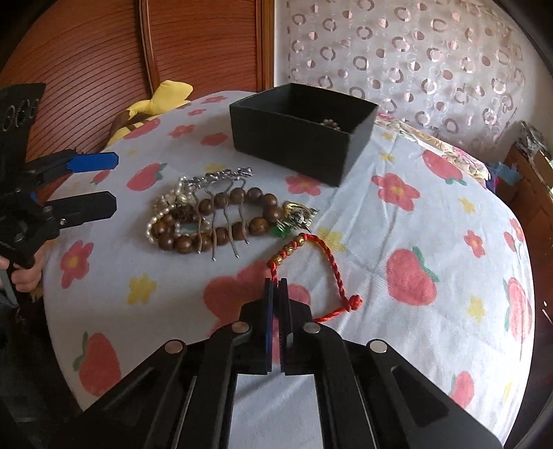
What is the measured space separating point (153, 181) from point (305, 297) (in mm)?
194

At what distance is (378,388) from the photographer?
49mm

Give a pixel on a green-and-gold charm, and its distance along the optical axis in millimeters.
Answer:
(294, 217), 158 millimeters

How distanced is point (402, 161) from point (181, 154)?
0.278 m

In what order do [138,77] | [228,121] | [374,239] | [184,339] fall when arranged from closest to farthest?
1. [184,339]
2. [374,239]
3. [228,121]
4. [138,77]

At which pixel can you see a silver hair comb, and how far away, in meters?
(226,175), 0.183 meters

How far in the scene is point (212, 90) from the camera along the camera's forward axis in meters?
0.875

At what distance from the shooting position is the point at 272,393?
0.092m

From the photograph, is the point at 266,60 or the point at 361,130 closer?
the point at 361,130

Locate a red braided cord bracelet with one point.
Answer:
(331, 266)

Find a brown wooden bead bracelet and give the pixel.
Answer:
(221, 221)

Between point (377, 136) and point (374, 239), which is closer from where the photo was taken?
point (374, 239)

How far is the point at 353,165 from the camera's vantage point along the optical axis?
207 millimetres

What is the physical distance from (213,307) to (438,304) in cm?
16.0

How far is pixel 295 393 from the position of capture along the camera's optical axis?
0.301 feet

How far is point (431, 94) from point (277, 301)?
2086mm

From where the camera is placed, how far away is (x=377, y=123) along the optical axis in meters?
0.954

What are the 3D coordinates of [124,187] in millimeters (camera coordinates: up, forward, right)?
(53, 198, -176)

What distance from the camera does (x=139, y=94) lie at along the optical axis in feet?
1.977

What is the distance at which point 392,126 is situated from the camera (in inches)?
36.98

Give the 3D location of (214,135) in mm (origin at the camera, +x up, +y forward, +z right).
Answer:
(131, 258, -83)
